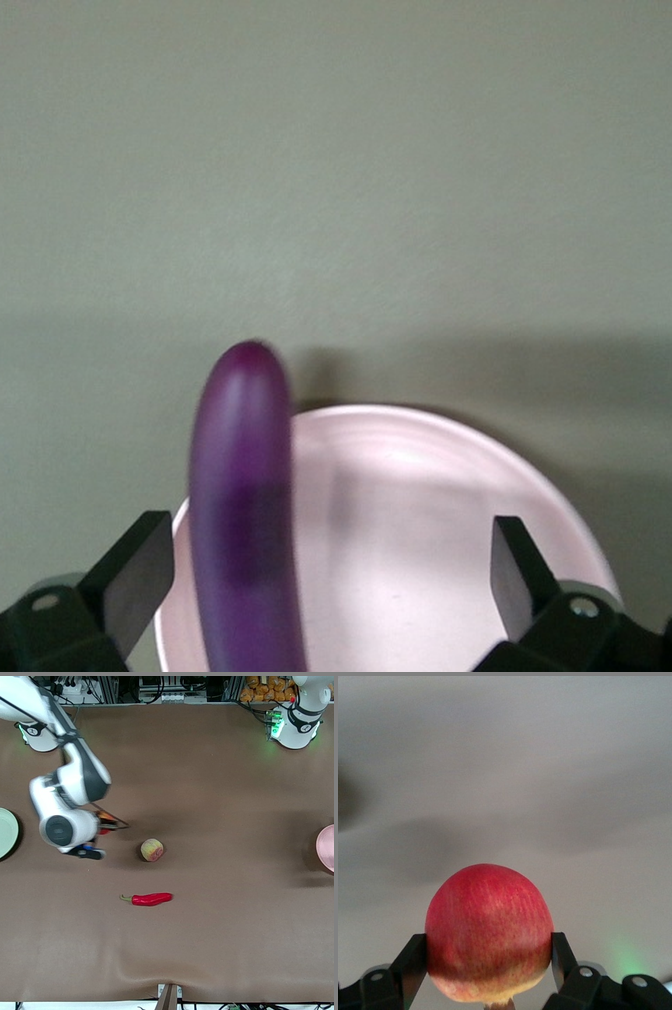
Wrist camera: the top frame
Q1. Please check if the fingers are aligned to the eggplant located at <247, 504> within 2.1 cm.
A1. No

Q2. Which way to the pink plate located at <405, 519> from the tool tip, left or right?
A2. Right

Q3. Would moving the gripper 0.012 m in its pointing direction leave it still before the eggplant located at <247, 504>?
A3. Yes

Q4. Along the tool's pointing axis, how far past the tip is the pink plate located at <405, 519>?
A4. 7.5 cm

